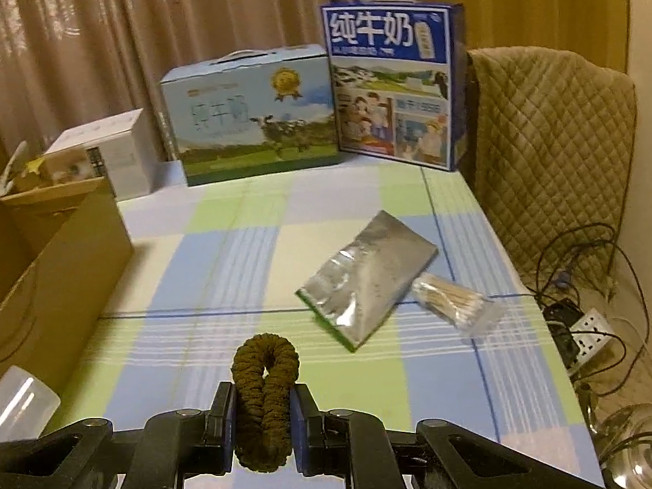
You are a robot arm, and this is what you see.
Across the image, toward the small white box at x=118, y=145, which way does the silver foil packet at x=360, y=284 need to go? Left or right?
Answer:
left
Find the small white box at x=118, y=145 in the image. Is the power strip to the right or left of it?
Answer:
right
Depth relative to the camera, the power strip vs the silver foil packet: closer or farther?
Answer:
farther
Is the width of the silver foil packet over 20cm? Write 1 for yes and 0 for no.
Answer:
0
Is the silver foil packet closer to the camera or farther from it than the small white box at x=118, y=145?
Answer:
closer
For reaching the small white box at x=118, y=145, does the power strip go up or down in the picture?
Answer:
up
